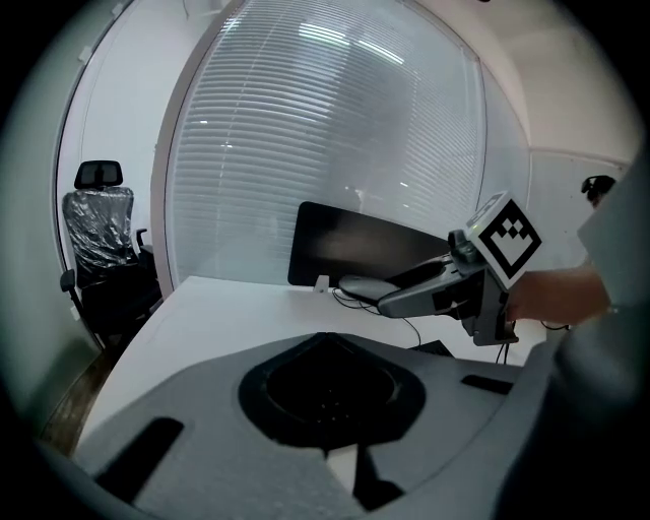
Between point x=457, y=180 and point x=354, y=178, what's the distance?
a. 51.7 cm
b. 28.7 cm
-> a. 51.7 cm
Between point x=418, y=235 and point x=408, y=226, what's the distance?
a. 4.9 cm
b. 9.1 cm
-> a. 4.9 cm
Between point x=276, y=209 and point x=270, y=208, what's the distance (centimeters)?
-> 1.7 cm
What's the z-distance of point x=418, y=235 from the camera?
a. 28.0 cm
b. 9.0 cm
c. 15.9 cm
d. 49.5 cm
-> d. 49.5 cm
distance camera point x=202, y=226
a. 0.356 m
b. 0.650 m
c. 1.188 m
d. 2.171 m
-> a. 0.356 m
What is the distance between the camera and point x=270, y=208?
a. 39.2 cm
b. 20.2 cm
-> a. 39.2 cm
